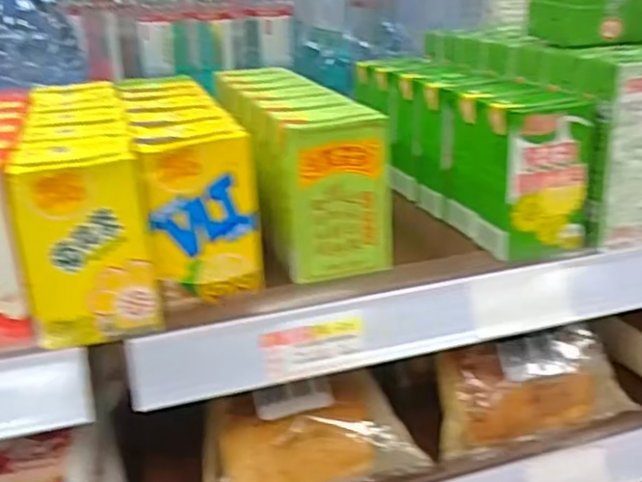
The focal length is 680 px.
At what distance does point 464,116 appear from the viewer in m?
0.491

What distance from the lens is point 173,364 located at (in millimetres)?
396

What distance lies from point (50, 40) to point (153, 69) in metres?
0.128

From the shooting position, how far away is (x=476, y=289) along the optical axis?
1.486 feet

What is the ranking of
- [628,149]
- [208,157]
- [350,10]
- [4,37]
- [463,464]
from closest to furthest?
[208,157] → [628,149] → [463,464] → [4,37] → [350,10]

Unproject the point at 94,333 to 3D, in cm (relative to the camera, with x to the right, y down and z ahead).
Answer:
(-12.9, 5.3, 38.9)

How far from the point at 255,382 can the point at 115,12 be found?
1.610 ft

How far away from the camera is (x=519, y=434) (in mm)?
539

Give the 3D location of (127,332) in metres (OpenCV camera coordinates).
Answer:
(-0.113, 0.053, 0.396)

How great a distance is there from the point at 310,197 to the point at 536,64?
215 millimetres

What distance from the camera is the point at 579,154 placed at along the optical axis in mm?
464

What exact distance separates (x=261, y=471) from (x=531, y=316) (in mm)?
219

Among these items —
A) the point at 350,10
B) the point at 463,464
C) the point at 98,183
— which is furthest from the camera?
the point at 350,10

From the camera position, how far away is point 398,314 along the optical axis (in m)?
0.437

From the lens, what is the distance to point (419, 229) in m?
0.567

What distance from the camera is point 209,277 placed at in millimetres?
420

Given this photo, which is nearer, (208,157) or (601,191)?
(208,157)

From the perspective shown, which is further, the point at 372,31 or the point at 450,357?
the point at 372,31

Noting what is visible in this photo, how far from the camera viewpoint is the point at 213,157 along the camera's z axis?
1.301ft

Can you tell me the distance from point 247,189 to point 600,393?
35.2 centimetres

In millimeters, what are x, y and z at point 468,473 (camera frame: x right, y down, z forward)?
(113, 179, 523)

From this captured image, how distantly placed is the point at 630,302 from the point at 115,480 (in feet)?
1.304

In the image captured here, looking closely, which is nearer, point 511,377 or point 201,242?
point 201,242
